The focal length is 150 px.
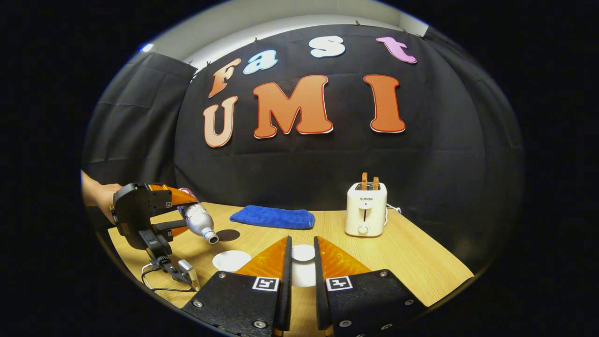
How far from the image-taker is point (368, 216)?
36.8 cm

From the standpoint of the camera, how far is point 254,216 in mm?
586

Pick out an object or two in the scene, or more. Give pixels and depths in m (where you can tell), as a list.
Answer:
- cream toaster [366, 208]: 0.359 m
- open white teacup [231, 260]
- white teacup lid [303, 255]: 0.114 m
- wooden table [421, 262]
- bottle [199, 221]
- blue cloth [272, 216]: 0.581 m

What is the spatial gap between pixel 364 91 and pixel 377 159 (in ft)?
1.06

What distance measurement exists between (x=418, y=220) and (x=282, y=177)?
2.224 ft

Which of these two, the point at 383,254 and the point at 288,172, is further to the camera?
the point at 288,172

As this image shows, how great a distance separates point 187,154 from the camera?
85.1 centimetres

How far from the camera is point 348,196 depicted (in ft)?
1.35

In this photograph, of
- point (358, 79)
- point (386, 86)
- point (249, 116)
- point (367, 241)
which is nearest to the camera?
point (367, 241)

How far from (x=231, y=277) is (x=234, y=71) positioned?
114.2 cm

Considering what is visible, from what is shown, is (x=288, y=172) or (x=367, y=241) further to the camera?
(x=288, y=172)

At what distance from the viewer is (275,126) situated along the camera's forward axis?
64.4 centimetres

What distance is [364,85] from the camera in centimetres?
48.0

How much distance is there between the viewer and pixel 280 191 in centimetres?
68.6

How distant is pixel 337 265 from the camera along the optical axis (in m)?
0.09

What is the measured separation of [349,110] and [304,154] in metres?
0.28

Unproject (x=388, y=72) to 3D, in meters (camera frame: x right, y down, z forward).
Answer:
(0.379, -0.493, 0.422)

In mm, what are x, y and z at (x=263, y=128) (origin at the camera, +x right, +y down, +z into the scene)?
(-175, -234, 658)
